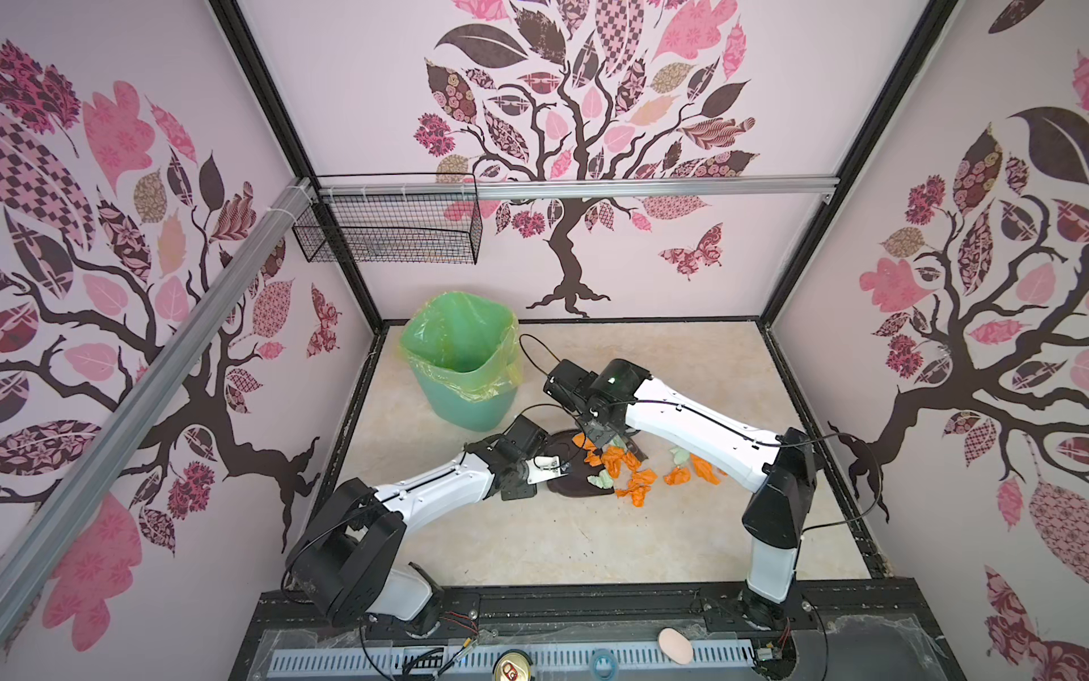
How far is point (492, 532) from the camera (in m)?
0.859
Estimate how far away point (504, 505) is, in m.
0.885
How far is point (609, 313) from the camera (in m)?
1.255
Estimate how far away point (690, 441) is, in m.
0.516
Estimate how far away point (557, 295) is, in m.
1.218
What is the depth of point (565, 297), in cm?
122.0
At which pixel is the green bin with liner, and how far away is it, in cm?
(463, 350), 107.5 cm
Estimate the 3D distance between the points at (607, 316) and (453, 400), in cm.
60.6
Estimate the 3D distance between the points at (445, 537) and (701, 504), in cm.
54.8
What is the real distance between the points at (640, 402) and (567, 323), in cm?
73.6
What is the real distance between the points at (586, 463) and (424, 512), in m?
0.490
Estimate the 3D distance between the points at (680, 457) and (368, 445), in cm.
72.9
